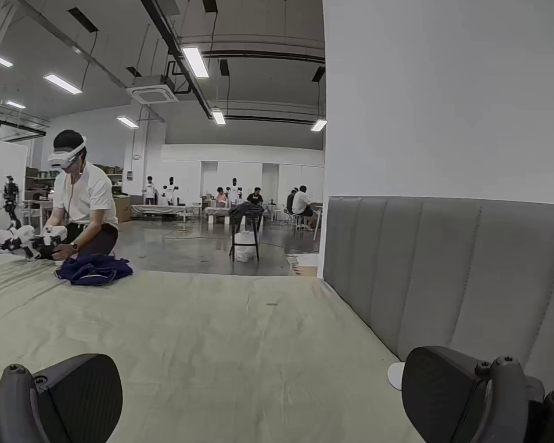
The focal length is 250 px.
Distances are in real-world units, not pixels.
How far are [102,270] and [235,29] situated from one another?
670.1cm

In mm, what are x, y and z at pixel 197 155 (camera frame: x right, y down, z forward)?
(-2731, -2314, 8166)

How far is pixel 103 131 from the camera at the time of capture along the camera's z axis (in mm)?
7938

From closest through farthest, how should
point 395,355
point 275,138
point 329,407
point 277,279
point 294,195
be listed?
point 329,407 < point 395,355 < point 277,279 < point 294,195 < point 275,138

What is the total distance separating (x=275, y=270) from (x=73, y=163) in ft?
8.015

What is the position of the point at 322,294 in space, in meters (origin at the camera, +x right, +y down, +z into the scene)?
(0.179, 0.281, 0.934)

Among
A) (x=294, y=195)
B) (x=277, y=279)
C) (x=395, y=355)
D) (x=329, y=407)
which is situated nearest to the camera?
(x=329, y=407)

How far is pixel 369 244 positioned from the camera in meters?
0.712

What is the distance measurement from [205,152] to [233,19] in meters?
4.537

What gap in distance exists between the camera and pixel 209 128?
8.306 metres

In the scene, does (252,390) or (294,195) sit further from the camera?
(294,195)

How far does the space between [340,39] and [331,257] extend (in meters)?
1.285

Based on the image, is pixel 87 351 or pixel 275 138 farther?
pixel 275 138

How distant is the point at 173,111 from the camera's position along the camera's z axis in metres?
8.087

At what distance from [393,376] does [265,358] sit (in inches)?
11.10

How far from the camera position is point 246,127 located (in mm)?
8490

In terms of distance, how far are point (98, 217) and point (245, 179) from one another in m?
7.296

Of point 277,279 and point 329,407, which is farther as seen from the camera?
point 277,279

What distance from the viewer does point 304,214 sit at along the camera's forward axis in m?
7.311

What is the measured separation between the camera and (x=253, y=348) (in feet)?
1.782

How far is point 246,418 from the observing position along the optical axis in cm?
32.6

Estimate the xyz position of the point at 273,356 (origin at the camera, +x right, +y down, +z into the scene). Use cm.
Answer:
(-0.4, 30.7, 51.5)

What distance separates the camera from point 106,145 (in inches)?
315.08
